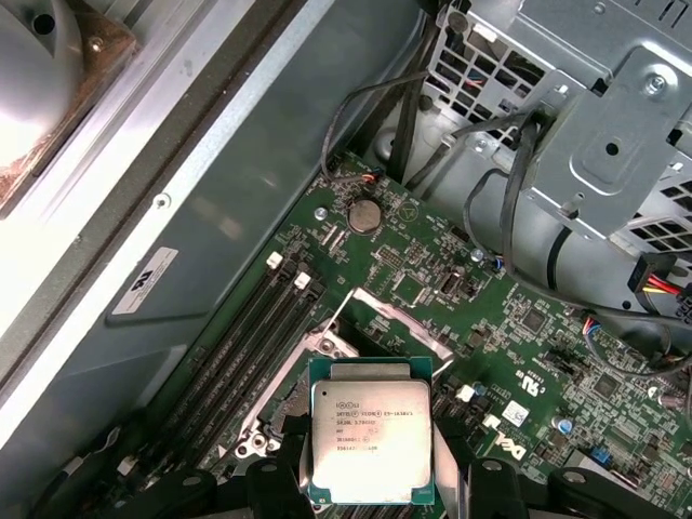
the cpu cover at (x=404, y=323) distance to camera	0.265 m
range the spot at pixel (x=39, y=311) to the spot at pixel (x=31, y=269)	0.215 m
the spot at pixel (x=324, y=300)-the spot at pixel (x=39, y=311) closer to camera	the spot at pixel (x=39, y=311)
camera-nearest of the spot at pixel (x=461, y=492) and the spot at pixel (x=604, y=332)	the spot at pixel (x=461, y=492)
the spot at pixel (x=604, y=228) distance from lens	0.185 m
